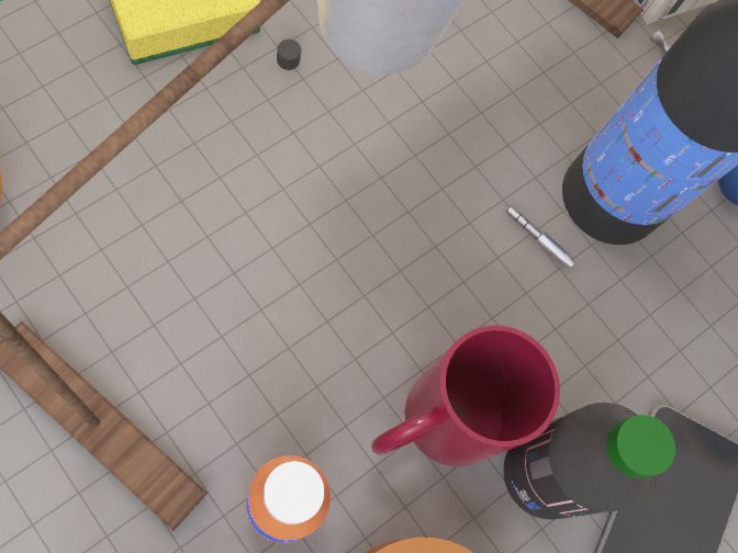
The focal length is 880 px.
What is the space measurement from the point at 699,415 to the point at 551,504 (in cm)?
15.3

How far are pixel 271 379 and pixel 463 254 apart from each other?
0.16m

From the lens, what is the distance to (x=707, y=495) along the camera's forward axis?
58.0 centimetres

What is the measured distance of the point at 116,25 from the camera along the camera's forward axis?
0.63m

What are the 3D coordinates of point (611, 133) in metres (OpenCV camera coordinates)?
(0.153, -0.091, 0.562)

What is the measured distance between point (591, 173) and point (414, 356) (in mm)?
170

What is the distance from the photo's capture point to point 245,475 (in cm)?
54.8

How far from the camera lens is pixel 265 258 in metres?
0.59

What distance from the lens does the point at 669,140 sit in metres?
0.51

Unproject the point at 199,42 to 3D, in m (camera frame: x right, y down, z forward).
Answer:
(-0.122, -0.169, 0.628)

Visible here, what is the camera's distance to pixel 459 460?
539 millimetres

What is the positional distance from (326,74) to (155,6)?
130 millimetres

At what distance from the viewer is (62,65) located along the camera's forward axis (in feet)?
2.02

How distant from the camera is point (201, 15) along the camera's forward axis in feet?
1.99

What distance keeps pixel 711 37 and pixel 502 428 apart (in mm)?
266

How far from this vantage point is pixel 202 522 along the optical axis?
21.07 inches

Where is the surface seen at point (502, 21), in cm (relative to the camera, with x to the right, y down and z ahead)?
(10.3, -19.7, 68.3)
